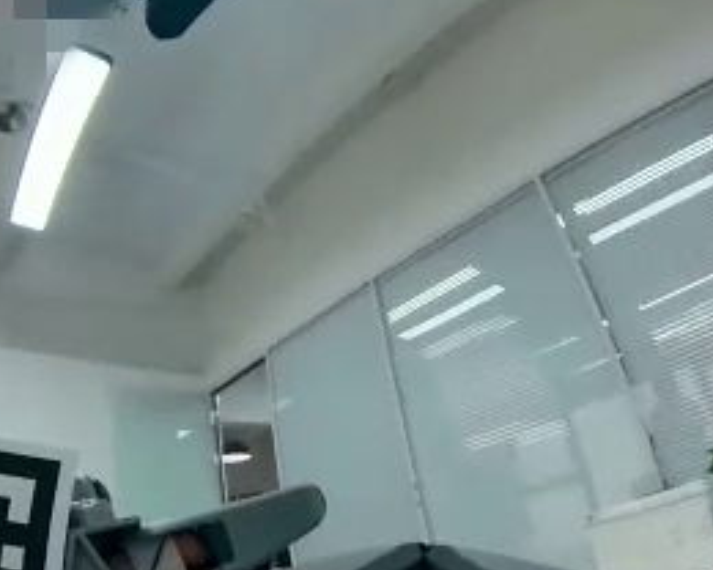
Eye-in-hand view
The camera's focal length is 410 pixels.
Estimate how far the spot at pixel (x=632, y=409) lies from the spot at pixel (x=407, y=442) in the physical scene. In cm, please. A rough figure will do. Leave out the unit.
110
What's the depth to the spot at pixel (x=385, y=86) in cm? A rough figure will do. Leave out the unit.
276
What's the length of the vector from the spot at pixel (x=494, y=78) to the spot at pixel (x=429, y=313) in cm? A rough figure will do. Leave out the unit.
144
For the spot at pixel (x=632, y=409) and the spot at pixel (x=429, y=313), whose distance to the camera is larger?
spot at pixel (x=429, y=313)
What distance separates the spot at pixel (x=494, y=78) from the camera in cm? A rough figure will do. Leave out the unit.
226
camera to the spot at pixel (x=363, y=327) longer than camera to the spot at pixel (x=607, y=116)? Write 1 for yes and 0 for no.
1
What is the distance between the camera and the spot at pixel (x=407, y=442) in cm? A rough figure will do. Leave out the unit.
198
